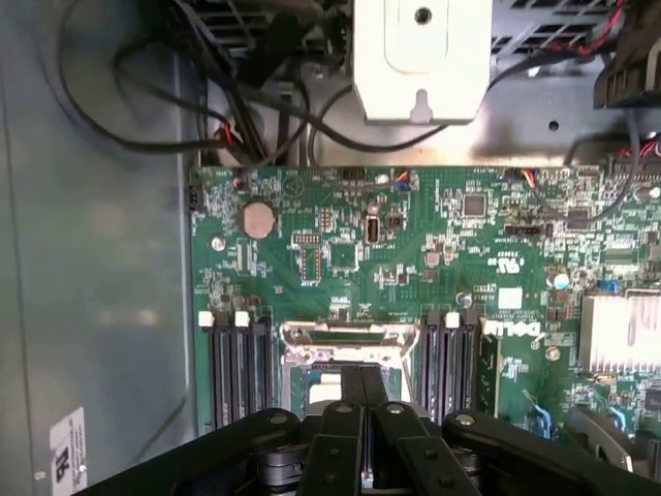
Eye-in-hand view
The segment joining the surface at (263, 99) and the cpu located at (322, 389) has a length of 15.9 cm.
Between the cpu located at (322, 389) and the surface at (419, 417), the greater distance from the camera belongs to the cpu located at (322, 389).
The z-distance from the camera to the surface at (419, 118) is 14.6 cm.
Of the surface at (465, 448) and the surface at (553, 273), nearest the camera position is the surface at (465, 448).
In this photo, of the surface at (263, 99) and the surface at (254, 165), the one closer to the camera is the surface at (263, 99).
